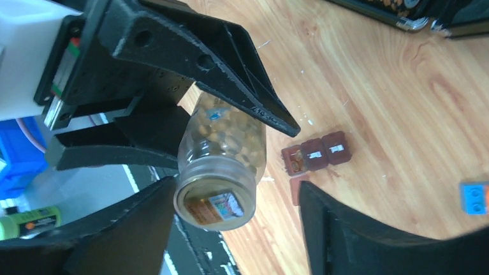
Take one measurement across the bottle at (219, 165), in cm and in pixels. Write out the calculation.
True size ≈ 6.8 cm
Edge pixels: (206, 228), (233, 106)
Size in the image = √((233 − 206)² + (228 − 106)²) = 125 px
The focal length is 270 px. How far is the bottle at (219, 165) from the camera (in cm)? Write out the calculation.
Distance from the camera = focal length × true size ÷ size in the image = 270 × 6.8 ÷ 125 = 14.7 cm
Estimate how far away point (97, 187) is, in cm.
55.5
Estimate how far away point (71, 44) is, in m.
0.110
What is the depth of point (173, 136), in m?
0.183
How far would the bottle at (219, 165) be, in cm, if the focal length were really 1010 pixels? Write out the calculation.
Distance from the camera = focal length × true size ÷ size in the image = 1010 × 6.8 ÷ 125 = 54.9 cm
